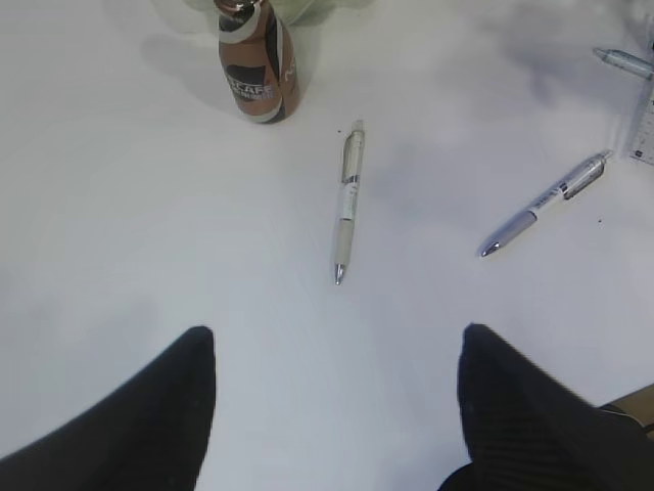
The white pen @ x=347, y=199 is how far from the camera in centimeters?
Approx. 42.1 cm
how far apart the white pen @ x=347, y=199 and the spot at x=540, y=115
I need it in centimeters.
Approx. 19.0 cm
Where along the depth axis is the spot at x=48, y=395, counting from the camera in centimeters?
Approx. 39.0 cm
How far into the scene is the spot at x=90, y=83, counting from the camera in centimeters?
Approx. 46.7 cm
